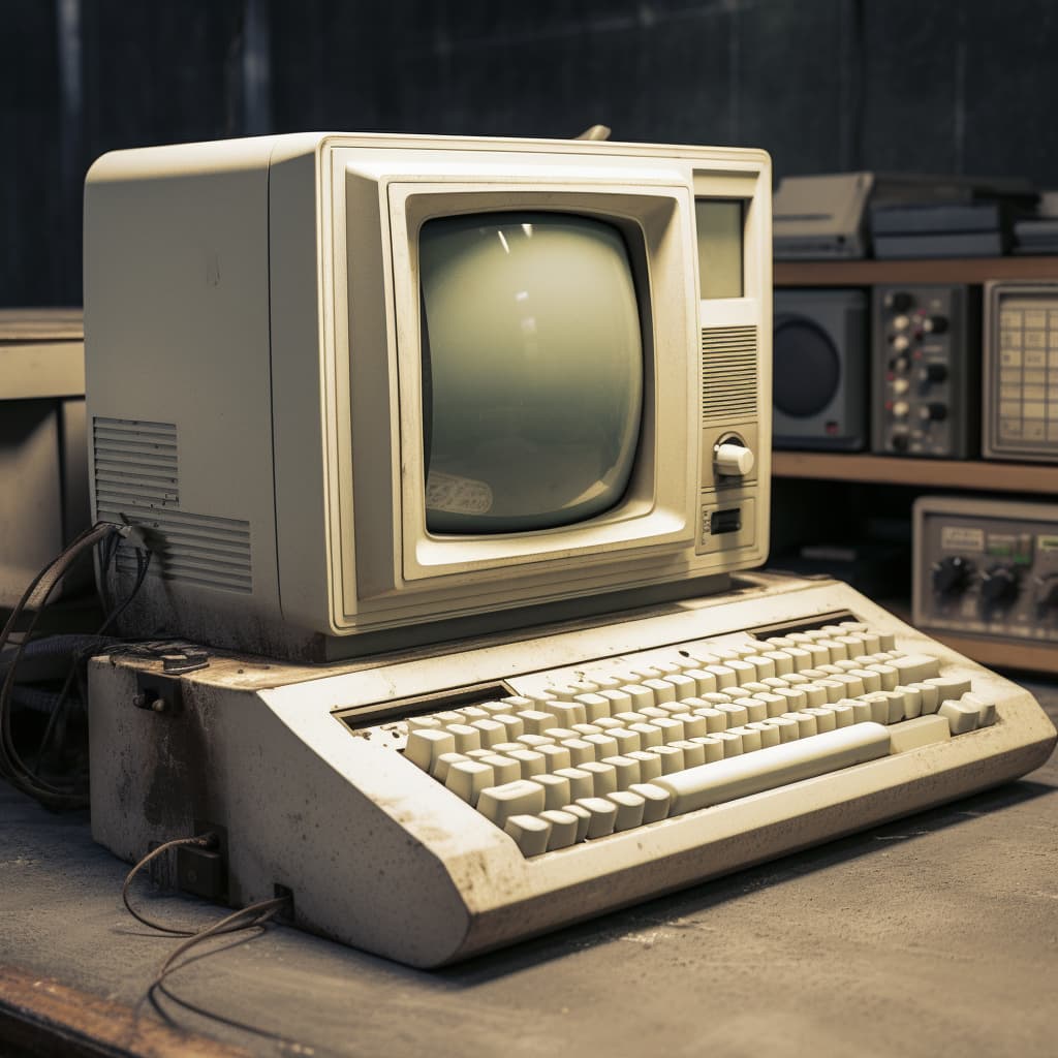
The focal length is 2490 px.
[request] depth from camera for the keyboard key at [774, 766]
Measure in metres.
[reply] About 1.365 m
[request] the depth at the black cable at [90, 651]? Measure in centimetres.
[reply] About 145.8 cm
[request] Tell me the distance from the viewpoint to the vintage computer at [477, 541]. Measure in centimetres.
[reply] About 142.8 cm
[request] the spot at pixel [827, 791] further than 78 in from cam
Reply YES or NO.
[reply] NO
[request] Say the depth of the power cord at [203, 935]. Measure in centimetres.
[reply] About 124.8 cm
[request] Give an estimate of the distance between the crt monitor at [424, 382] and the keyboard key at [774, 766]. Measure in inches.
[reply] About 11.4 in
